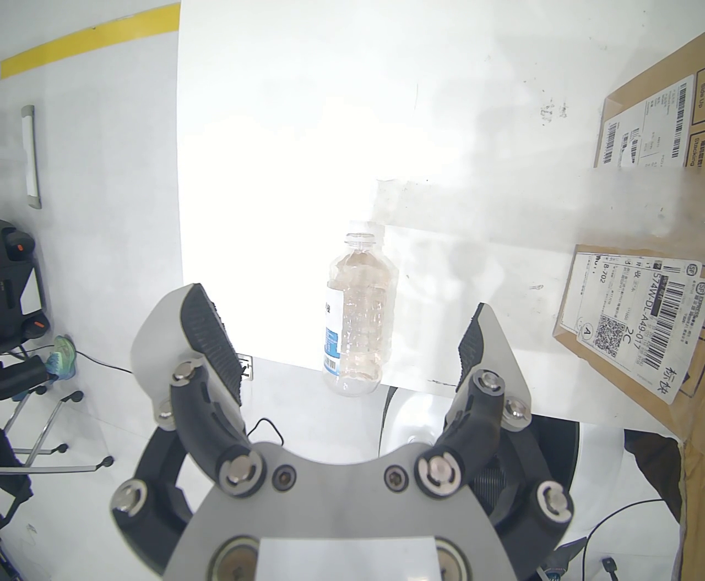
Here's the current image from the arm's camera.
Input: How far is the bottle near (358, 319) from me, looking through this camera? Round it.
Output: 23 centimeters.
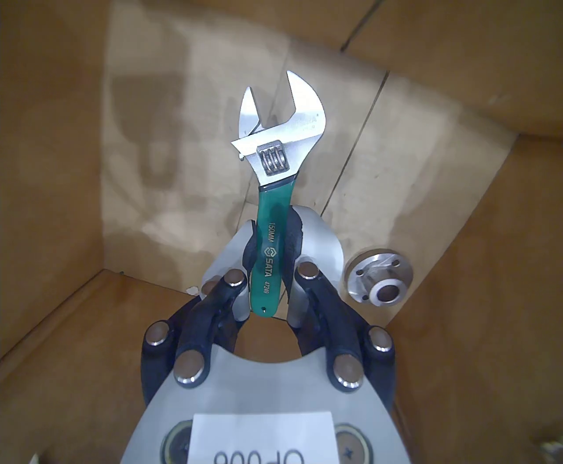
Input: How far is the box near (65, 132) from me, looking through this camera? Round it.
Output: 12 centimeters.
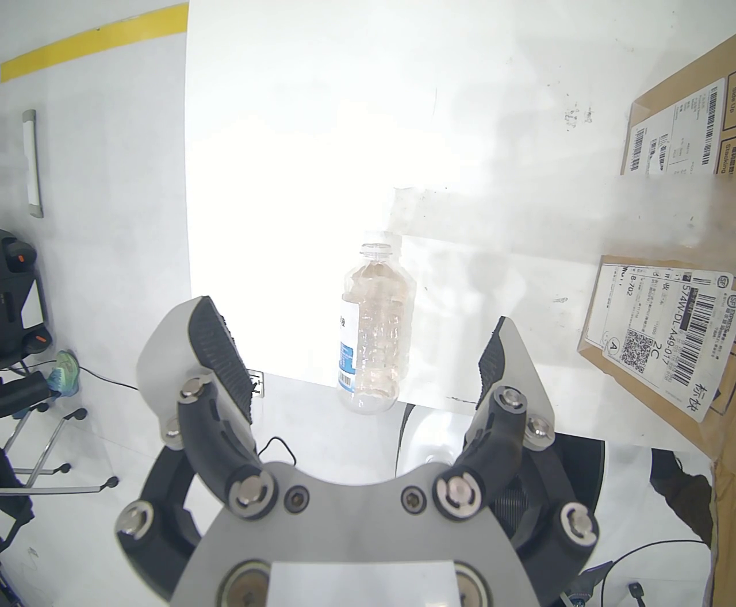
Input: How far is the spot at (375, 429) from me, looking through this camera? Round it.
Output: 100 centimeters.
